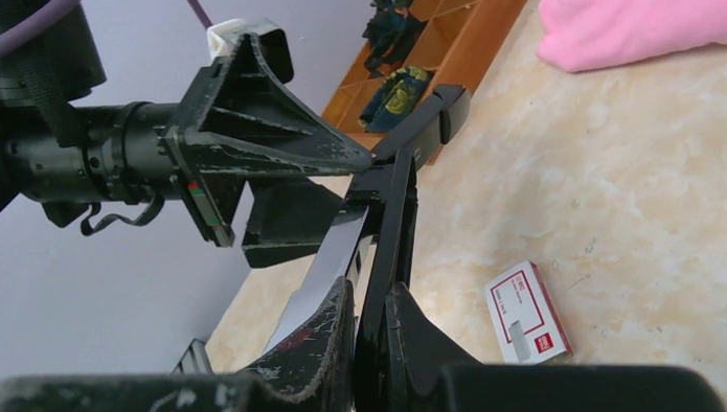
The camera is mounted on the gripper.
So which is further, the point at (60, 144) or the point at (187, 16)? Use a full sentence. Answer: Of the point at (60, 144) and the point at (187, 16), the one with the larger depth is the point at (187, 16).
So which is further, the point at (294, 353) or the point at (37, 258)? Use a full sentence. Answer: Of the point at (294, 353) and the point at (37, 258), the one with the larger depth is the point at (37, 258).
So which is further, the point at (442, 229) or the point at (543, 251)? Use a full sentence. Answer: Of the point at (442, 229) and the point at (543, 251), the one with the larger depth is the point at (442, 229).
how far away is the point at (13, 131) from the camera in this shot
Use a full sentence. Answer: The distance between the lens and the point at (13, 131) is 25.9 centimetres.
